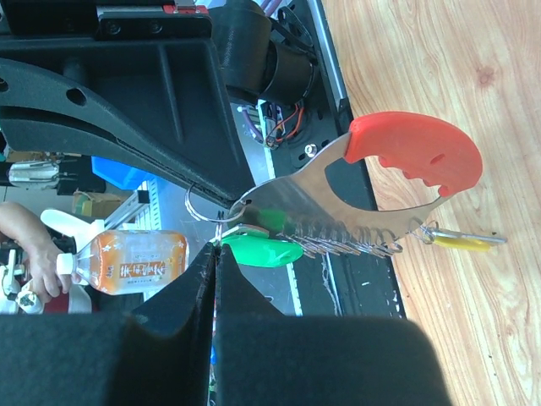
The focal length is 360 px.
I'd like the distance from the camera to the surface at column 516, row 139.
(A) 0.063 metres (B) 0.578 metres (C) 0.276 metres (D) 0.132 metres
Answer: (C) 0.276 metres
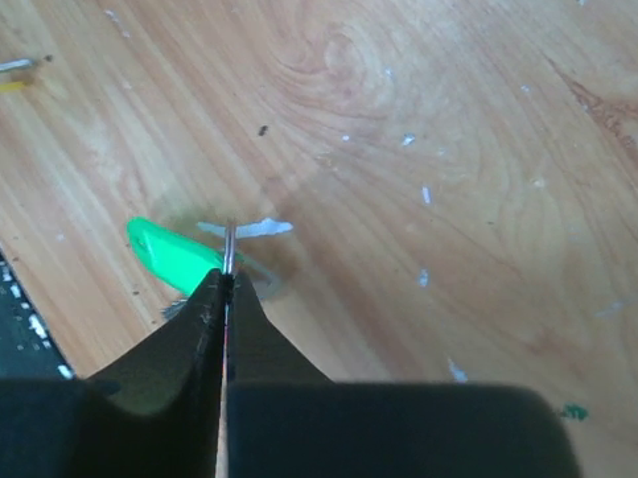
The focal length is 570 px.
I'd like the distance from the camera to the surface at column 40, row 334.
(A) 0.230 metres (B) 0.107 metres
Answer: (A) 0.230 metres
